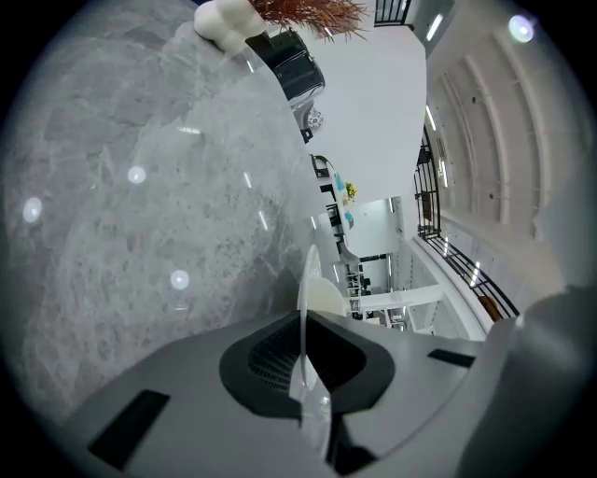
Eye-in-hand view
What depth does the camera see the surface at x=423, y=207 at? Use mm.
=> Somewhere near 3540 millimeters.
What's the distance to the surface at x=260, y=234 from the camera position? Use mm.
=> 137 millimeters.
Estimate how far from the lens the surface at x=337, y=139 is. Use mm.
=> Close to 2250 millimeters.
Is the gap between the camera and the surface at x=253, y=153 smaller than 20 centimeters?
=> yep
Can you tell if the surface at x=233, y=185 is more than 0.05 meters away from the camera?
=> yep
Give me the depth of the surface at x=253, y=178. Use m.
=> It's roughly 0.141 meters from the lens.
